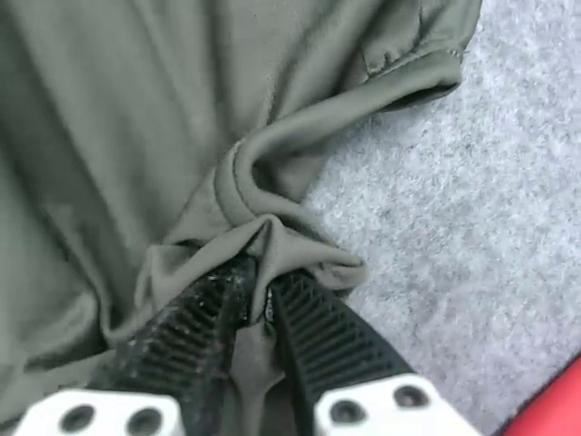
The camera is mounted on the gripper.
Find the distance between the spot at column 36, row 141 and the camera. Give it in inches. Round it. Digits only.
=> 5
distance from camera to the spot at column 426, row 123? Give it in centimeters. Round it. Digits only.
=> 16
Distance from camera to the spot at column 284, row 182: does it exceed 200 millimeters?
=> nope
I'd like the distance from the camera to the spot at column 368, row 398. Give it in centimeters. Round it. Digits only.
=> 8
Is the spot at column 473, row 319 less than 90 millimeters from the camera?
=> nope
